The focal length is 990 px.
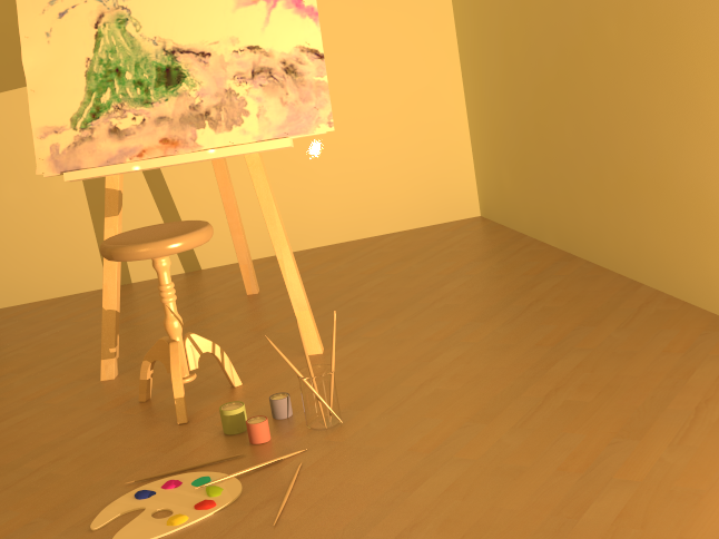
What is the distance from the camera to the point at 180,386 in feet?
9.59

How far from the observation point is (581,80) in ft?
12.4

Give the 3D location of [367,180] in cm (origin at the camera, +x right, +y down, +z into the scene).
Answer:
(4, -46, 515)

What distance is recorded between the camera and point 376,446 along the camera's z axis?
2565mm

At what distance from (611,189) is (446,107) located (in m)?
1.61

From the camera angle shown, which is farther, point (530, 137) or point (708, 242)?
point (530, 137)

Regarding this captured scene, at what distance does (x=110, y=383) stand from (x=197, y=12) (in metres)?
1.31

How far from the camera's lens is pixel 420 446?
8.29 feet

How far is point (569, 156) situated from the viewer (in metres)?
4.04

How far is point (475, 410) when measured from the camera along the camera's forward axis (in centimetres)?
270

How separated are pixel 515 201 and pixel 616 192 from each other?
3.51 feet

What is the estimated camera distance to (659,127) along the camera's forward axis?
3286 mm

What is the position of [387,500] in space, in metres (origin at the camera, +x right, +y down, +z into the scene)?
(0.06, 0.52, 2.26)

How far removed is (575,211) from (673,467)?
1.98m

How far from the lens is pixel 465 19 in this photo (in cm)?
491

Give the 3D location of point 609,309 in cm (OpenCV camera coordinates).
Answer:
(84, 13, 340)

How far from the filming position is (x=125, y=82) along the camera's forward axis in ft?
10.9

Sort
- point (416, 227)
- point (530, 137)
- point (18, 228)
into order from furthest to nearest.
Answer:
point (416, 227) > point (18, 228) > point (530, 137)

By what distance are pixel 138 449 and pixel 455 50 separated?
3.08 meters

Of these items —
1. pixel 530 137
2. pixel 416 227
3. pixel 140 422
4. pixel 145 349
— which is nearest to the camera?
pixel 140 422

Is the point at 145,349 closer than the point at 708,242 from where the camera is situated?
No

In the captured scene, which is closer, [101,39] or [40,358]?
[101,39]

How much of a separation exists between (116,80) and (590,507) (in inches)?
83.8
